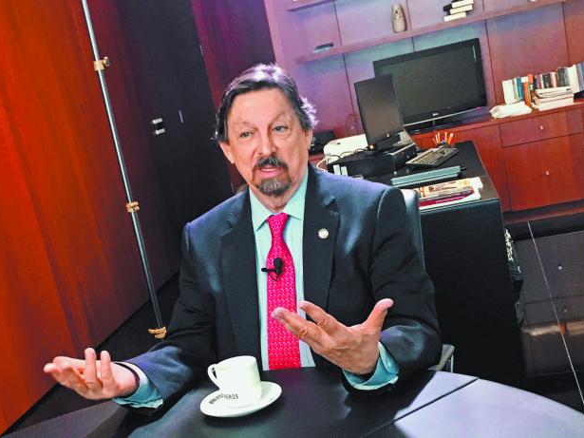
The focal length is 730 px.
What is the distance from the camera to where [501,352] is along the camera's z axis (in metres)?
3.19

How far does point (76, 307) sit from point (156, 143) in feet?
5.79

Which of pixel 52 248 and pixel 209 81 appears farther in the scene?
pixel 209 81

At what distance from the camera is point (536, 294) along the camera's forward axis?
396 centimetres

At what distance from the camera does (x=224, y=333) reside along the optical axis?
1855 mm

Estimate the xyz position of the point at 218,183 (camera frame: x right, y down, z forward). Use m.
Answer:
(-0.69, -0.33, 6.96)

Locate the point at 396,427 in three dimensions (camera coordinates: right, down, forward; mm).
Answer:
(173, 345, 1207)

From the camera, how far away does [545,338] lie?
3.39 m

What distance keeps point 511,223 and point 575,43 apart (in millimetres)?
1452

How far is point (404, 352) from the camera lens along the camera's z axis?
4.66 ft

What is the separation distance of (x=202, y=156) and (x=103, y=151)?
180 centimetres

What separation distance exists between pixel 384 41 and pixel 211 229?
4022 mm

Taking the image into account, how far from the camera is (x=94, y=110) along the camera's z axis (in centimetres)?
486

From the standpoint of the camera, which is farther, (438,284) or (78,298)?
(78,298)

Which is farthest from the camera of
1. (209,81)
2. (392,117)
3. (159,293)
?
(209,81)

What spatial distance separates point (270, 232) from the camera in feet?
6.18

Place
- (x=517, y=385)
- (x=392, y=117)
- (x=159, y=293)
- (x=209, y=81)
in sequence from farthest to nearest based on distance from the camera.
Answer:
(x=209, y=81)
(x=159, y=293)
(x=392, y=117)
(x=517, y=385)

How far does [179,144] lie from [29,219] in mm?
2299

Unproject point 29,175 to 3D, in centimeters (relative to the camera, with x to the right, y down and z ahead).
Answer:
(-143, -24, 404)

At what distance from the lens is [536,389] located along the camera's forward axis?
297 cm

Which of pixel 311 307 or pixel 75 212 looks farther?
pixel 75 212

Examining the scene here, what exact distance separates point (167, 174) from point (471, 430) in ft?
16.0

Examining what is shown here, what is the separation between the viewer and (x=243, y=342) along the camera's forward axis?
1.81 metres
